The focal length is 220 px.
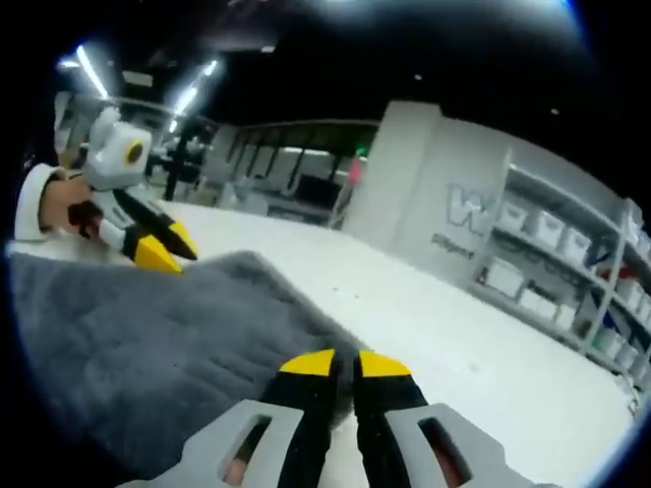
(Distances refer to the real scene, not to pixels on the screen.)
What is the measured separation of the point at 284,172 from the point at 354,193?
227.4 cm

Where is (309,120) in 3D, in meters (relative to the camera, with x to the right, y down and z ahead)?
(-0.639, -2.839, 4.015)

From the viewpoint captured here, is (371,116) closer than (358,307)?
No

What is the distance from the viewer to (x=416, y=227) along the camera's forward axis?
2.466 m

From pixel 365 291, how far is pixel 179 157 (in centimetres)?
65.9

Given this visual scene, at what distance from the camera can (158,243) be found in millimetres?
157

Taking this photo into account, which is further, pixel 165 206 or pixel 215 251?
pixel 165 206

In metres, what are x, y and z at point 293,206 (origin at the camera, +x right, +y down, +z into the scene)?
(-0.501, -0.488, 2.292)

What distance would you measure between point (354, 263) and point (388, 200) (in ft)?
7.380

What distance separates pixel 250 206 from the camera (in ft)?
6.767

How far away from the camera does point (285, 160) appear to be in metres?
4.348

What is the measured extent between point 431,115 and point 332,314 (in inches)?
117.29

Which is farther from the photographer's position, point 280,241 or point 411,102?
point 411,102

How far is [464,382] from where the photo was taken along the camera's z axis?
0.593ft

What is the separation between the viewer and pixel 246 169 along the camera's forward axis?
492.7cm

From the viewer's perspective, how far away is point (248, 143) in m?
4.907

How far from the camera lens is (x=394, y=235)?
2608 millimetres
